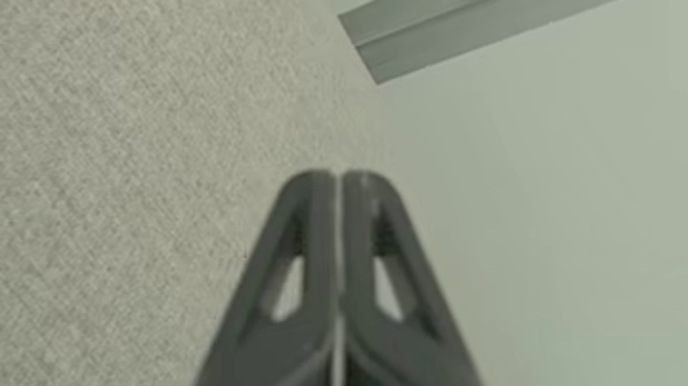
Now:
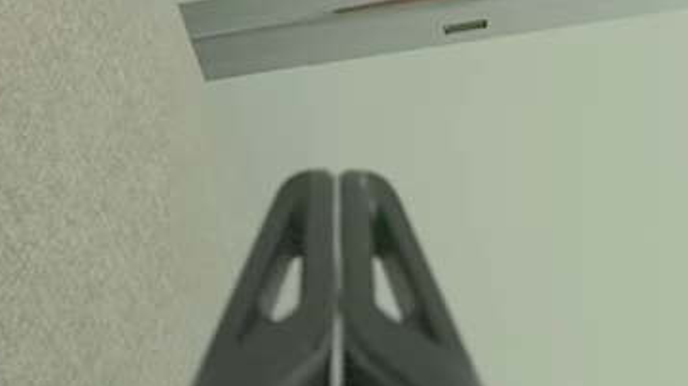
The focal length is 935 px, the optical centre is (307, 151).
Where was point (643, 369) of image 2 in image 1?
out of view
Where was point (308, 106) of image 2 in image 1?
[476, 92]
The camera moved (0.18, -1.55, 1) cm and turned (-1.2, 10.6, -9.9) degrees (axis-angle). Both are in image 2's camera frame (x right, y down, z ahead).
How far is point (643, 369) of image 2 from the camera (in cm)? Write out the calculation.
Match in image 1: out of view, so can't triangulate
Estimated depth ~ 92.9 cm
